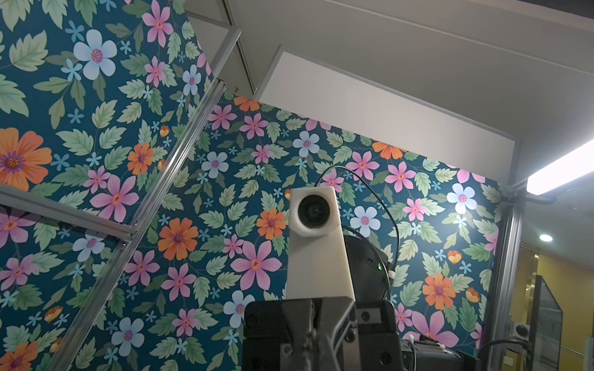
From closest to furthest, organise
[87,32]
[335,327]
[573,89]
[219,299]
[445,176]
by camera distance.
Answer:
[335,327]
[87,32]
[219,299]
[445,176]
[573,89]

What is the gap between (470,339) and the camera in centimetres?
66.9

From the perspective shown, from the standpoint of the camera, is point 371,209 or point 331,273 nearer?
point 331,273

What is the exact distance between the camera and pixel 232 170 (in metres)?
0.896

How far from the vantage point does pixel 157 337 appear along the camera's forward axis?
750 mm

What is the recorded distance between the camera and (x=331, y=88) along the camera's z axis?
105.8 centimetres

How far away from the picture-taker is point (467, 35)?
5.147 ft

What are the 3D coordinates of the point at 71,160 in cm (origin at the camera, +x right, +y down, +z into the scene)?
(-47.7, -4.9, 62.2)

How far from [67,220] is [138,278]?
259mm

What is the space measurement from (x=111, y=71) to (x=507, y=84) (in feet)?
6.920

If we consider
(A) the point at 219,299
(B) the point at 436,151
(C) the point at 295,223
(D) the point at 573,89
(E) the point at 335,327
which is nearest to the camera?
(E) the point at 335,327

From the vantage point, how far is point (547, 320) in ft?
1.880

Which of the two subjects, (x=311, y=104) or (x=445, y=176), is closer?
(x=445, y=176)

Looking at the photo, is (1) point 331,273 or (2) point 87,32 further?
(2) point 87,32

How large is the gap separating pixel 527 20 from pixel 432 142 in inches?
42.02

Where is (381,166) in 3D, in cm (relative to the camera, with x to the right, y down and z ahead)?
(27.0, -5.4, 84.9)

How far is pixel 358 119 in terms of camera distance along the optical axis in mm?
1013

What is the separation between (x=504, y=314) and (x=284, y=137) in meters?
0.783

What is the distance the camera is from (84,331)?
759 mm

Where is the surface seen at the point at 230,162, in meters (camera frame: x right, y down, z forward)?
(-0.212, -0.068, 0.906)

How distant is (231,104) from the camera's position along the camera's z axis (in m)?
0.986

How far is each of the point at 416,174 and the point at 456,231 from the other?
197 millimetres

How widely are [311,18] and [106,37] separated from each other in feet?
5.312
